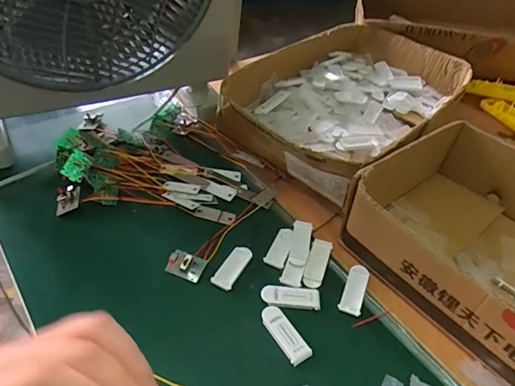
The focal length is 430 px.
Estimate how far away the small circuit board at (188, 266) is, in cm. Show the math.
Endpoints: (168, 258), (202, 273)
Real size ≈ 3.7 cm
Size in pixels = √((202 - 168)² + (273 - 258)²) = 37 px
Depth = focal length × real size / size in pixels = 430 × 3.7 / 37 = 43.0 cm
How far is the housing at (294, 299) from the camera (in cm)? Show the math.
Endpoints: (260, 294), (320, 300)
Real size ≈ 5.9 cm
Size in pixels = √((320 - 260)² + (300 - 294)²) = 60 px
Depth = focal length × real size / size in pixels = 430 × 5.9 / 60 = 42.3 cm
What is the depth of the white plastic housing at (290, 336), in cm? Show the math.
Endpoints: (266, 307), (304, 361)
Real size ≈ 6.0 cm
Size in pixels = √((304 - 266)² + (361 - 307)²) = 66 px
Depth = focal length × real size / size in pixels = 430 × 6.0 / 66 = 39.1 cm
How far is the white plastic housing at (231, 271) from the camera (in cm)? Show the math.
Endpoints: (245, 246), (218, 287)
Real size ≈ 5.0 cm
Size in pixels = √((245 - 218)² + (287 - 246)²) = 49 px
Depth = focal length × real size / size in pixels = 430 × 5.0 / 49 = 43.9 cm
